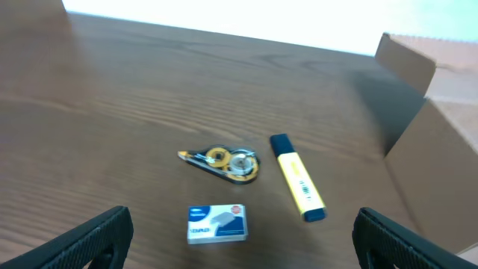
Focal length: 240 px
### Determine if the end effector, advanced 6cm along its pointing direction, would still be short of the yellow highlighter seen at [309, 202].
Yes.

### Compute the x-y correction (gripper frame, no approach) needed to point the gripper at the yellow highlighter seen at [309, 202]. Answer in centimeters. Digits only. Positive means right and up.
[7.0, -9.9]

